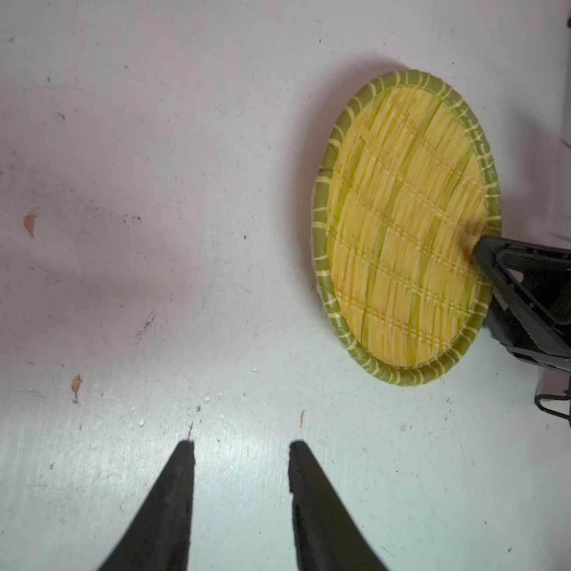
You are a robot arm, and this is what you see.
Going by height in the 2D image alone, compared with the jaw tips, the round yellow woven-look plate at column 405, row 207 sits higher.
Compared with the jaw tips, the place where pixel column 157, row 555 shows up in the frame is lower.
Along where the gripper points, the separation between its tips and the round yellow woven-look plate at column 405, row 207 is 144 millimetres.
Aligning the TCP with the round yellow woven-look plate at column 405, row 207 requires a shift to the right.
